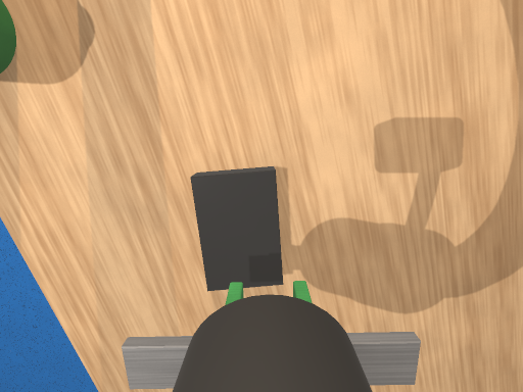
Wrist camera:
Guess how far the box at column 238, row 227 is from the lens.
[A] 20.2cm
[B] 10.2cm
[C] 5.1cm
[A] 20.2cm
The box at column 238, row 227 is how far from the surface at column 422, row 152?
[A] 16.8cm
[B] 3.7cm
[C] 1.8cm
[D] 7.9cm
[A] 16.8cm
depth from camera for the surface at column 422, row 152
[A] 40.1cm
[B] 21.5cm
[B] 21.5cm
Quick one: depth of the surface at column 164, row 184?
[A] 21.5cm
[B] 12.1cm
[A] 21.5cm
Not the pixel distance, the real one: how far is the surface at column 231, row 146 from the surface at column 163, row 83?
[A] 4.1cm
[B] 7.0cm
[B] 7.0cm
Please estimate how far the surface at column 515, row 42 lies from the surface at column 444, row 161.
[A] 6.4cm
[B] 10.0cm
[B] 10.0cm
Let me know the depth of the surface at column 163, row 83.
[A] 19.6cm
[B] 40.4cm
[A] 19.6cm
